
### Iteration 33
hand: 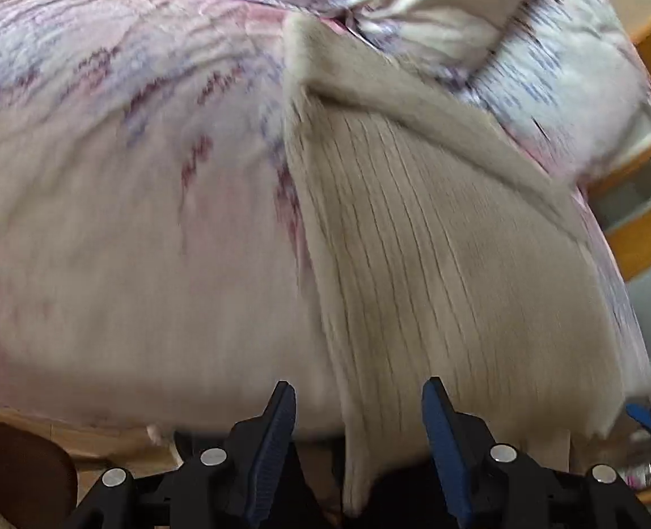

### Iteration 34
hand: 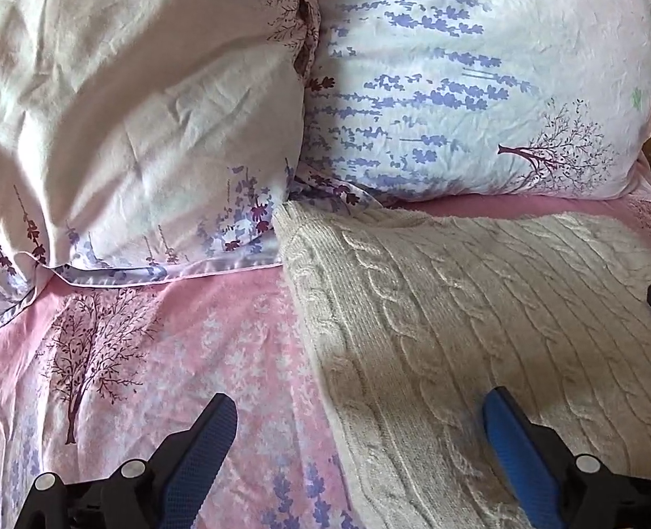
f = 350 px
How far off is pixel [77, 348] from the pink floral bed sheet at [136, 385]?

Estimated: 2.3 in.

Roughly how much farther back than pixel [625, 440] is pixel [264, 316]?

Looks like 4.3 in.

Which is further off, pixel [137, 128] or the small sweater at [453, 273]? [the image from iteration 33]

The small sweater at [453, 273], it's more distant.

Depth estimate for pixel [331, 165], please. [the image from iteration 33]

Pixel [331, 165] sits about 8.4 in away.

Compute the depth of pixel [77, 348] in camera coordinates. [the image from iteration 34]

About 7.1 in from the camera.

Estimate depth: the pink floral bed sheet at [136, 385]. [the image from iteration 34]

The camera is 6.5 in from the pink floral bed sheet at [136, 385].

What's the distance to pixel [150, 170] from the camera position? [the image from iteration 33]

The camera is 6.2 in from pixel [150, 170].

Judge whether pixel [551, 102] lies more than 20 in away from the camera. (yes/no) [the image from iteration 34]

no

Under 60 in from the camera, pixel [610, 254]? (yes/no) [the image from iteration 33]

yes

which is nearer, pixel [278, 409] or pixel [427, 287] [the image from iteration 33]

Pixel [278, 409], it seems.

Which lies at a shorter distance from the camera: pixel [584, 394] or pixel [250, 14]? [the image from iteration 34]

Should be pixel [584, 394].

